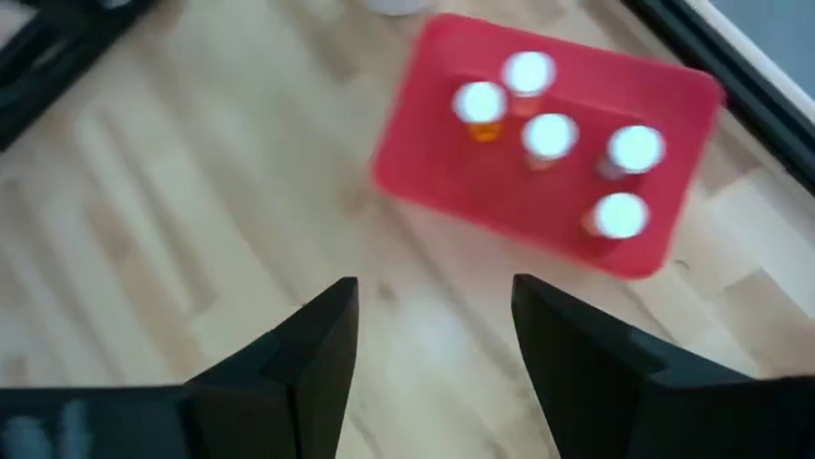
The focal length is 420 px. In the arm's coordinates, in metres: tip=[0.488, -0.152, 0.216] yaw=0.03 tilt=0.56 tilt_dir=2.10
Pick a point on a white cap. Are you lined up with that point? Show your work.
White cap: pixel (634, 144)
Spot straight below the gripper: (500, 286)
Error right in the picture ≈ 0.083 m
Error up in the picture ≈ 0.084 m
Picture right, in the arm's axes = (cos(yaw), sin(yaw)) = (cos(0.03), sin(0.03)) = (1.000, 0.030)
Picture up, in the arm's axes = (-sin(yaw), cos(yaw)) = (-0.030, 1.000)
Move = error right × picture right + error up × picture up = 0.083 × (1.000, 0.030) + 0.084 × (-0.030, 1.000) = (0.080, 0.086) m
New position = tip + move = (0.488, -0.152) + (0.080, 0.086) = (0.568, -0.066) m
Length of the move = √(0.080² + 0.086²) = 0.117 m
Lined up (within 0.02 m)? 0.117 ≥ 0.02, so no
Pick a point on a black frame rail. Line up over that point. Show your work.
Black frame rail: pixel (782, 128)
Spot straight below the gripper: (500, 286)
Error right in the picture ≈ 0.181 m
Error up in the picture ≈ 0.104 m
Picture right, in the arm's axes = (cos(yaw), sin(yaw)) = (cos(0.03), sin(0.03)) = (1.000, 0.030)
Picture up, in the arm's axes = (-sin(yaw), cos(yaw)) = (-0.030, 1.000)
Move = error right × picture right + error up × picture up = 0.181 × (1.000, 0.030) + 0.104 × (-0.030, 1.000) = (0.178, 0.109) m
New position = tip + move = (0.488, -0.152) + (0.178, 0.109) = (0.666, -0.043) m
Length of the move = √(0.178² + 0.109²) = 0.209 m
Lined up before moving (within 0.02 m)? 0.209 ≥ 0.02, so no
